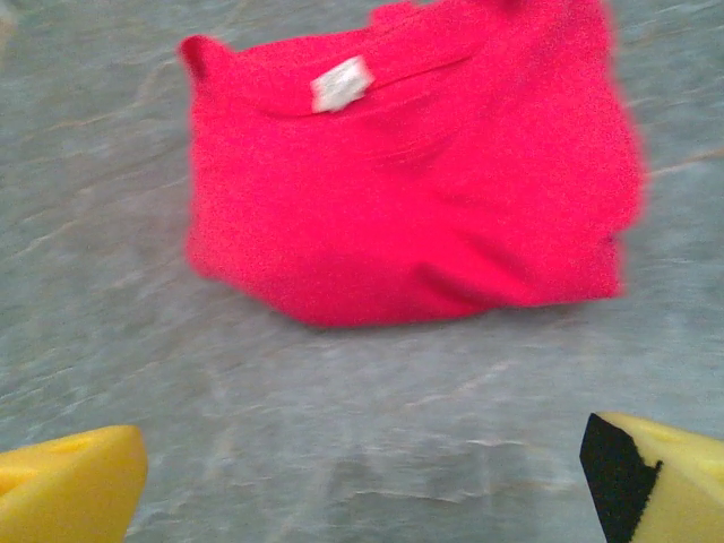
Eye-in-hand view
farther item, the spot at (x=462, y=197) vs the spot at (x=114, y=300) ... spot at (x=114, y=300)
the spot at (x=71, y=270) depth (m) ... 0.274
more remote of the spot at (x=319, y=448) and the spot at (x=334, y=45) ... spot at (x=334, y=45)
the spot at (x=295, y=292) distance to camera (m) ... 0.209
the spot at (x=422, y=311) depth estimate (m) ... 0.207
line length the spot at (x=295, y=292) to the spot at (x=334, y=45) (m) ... 0.139
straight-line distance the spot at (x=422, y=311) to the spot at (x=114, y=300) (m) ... 0.181
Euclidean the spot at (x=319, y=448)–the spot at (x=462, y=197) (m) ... 0.134
